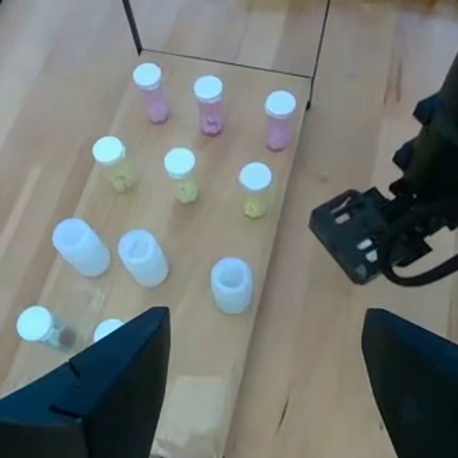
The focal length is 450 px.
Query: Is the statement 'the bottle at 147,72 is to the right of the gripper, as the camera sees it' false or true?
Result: false
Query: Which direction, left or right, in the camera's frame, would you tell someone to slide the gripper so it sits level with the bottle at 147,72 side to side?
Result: left
